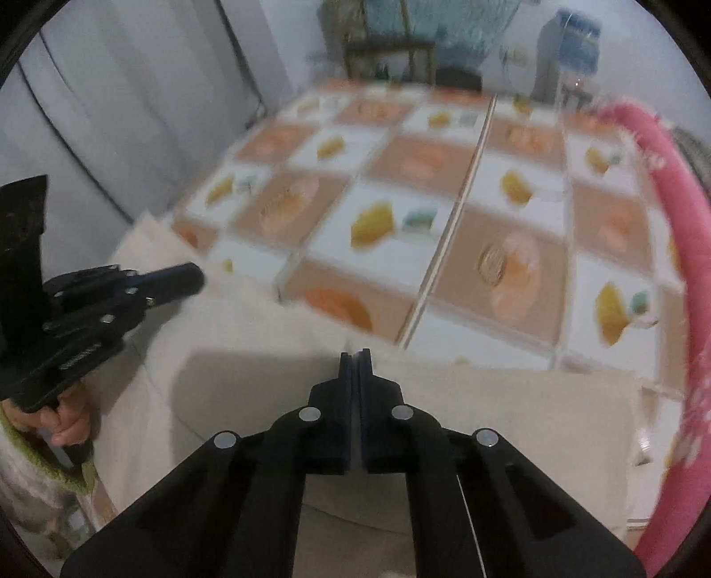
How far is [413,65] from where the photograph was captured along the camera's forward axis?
43.29 inches

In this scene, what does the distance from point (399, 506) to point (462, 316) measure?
0.380 ft

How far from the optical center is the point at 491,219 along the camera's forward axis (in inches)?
7.48

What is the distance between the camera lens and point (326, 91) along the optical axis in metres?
0.367

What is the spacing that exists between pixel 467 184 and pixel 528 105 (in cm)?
23.7

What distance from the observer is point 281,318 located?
16.7cm

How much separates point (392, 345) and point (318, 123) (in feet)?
1.011

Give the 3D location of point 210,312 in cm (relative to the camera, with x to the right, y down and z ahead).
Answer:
(-10.2, 1.3, 17.8)

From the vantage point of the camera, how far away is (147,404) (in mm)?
155

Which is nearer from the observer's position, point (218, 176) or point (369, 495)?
point (369, 495)

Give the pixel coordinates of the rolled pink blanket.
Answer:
(666, 187)

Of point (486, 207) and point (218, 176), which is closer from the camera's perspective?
point (486, 207)

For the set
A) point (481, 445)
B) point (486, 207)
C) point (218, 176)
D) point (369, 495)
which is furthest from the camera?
point (218, 176)

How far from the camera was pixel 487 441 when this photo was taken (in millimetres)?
62

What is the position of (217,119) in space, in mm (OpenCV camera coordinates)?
(-694, -904, 1081)

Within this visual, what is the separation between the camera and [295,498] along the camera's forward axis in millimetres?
48

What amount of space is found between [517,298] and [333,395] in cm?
13.8

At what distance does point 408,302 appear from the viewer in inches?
6.81
